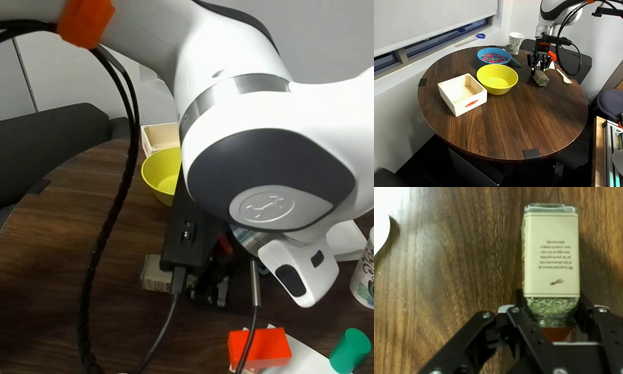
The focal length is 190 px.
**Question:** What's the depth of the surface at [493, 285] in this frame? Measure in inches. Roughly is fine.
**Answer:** about 7 in

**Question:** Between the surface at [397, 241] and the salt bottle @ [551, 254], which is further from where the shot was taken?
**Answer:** the surface at [397, 241]

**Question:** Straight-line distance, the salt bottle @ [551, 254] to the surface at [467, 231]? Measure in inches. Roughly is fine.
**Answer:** about 3 in

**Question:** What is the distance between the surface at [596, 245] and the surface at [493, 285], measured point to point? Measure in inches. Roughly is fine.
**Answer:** about 5 in

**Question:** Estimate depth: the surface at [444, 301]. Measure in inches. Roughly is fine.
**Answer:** about 7 in

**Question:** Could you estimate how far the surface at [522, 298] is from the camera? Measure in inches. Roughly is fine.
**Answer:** about 6 in

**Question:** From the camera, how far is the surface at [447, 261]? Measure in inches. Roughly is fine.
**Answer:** about 7 in

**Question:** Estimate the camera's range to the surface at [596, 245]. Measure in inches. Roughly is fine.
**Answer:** about 7 in

